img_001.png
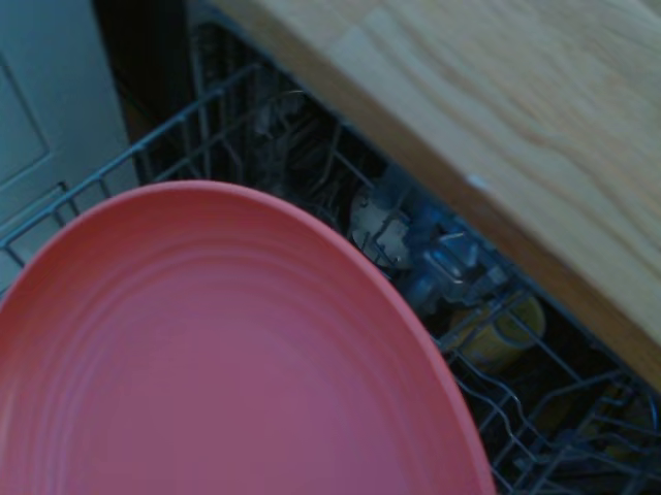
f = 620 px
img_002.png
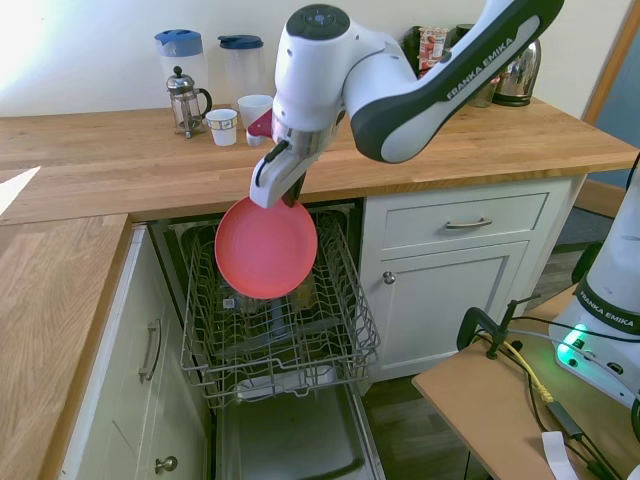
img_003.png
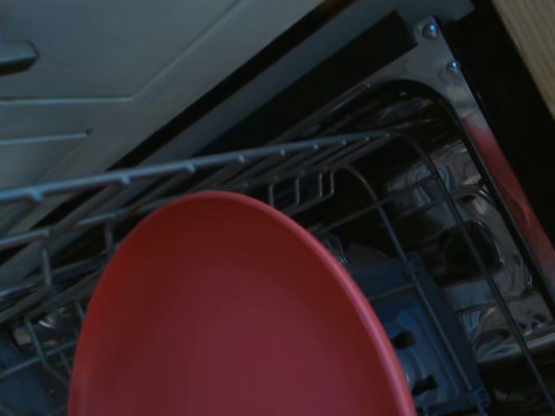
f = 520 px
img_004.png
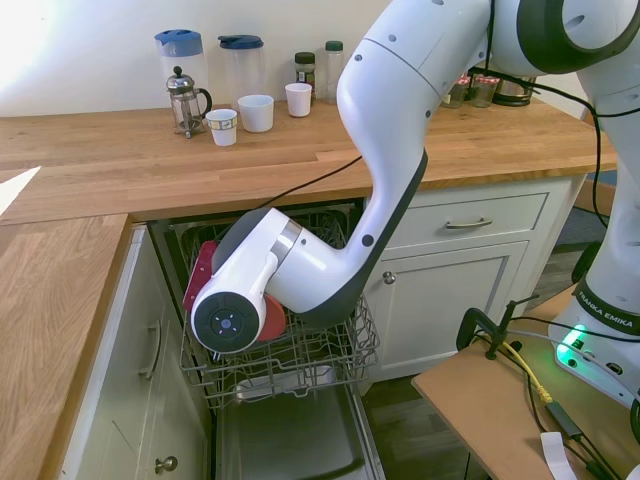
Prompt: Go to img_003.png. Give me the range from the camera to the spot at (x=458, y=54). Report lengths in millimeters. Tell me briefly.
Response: The camera depth at the spot at (x=458, y=54) is 294 mm.

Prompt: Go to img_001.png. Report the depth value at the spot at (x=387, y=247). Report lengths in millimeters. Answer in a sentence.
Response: The camera is separated from the spot at (x=387, y=247) by 519 mm.

